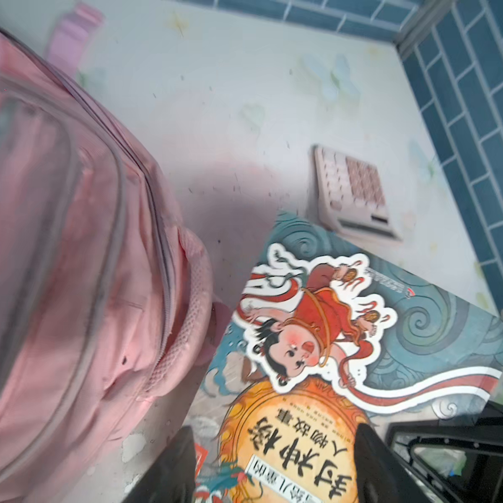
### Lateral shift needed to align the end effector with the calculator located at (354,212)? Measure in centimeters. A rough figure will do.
For the calculator located at (354,212): 12 cm to the right.

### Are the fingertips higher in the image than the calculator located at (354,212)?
No.

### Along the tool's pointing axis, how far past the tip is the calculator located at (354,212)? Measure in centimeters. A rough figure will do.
I'd say 32 cm.

